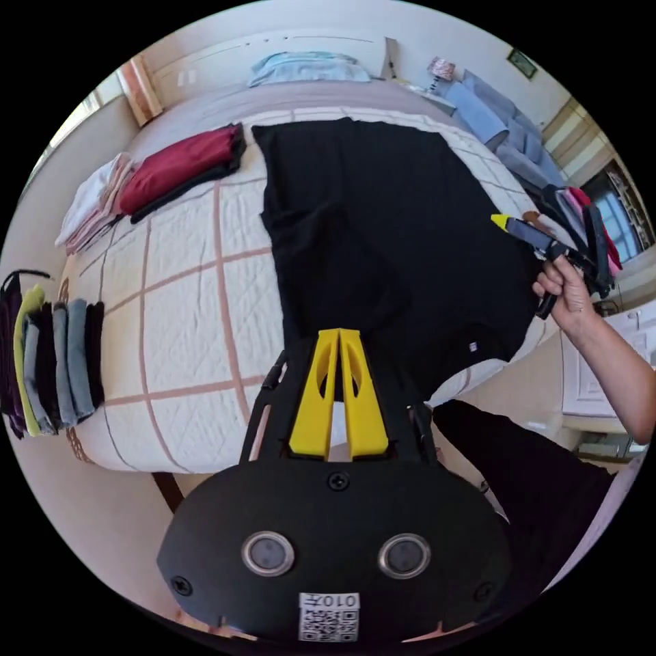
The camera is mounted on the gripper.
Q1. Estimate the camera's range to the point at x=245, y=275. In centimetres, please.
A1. ~28.1 cm.

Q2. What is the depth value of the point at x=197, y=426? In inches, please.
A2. ~9.5 in.

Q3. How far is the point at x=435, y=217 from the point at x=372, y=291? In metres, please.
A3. ~0.236 m.

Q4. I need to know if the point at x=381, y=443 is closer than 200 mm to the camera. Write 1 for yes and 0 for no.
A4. 1

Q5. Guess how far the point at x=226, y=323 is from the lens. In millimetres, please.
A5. ~267 mm.

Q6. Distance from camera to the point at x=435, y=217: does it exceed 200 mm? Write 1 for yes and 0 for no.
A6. 1

